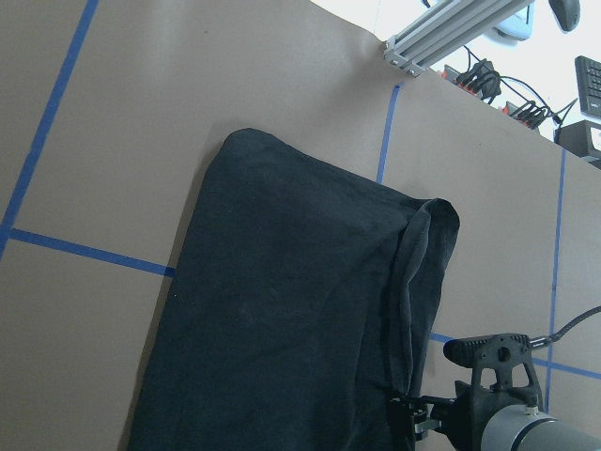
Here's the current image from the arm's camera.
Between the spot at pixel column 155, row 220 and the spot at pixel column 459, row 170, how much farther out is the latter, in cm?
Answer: 22.5 cm farther.
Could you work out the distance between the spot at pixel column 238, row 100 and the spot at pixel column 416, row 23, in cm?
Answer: Around 26.3 cm.
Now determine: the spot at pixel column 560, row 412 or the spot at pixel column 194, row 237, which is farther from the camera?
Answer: The spot at pixel column 560, row 412 is farther.
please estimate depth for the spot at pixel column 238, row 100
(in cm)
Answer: Roughly 52.8 cm from the viewpoint.
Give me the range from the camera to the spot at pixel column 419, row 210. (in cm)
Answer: I'd estimate 59.7 cm.
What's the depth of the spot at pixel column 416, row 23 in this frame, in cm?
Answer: It's roughly 58.2 cm from the lens.
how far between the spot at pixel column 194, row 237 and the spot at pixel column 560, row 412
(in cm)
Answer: They're about 67.5 cm apart.
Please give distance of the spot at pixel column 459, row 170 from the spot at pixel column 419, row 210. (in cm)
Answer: Looks like 14.5 cm.
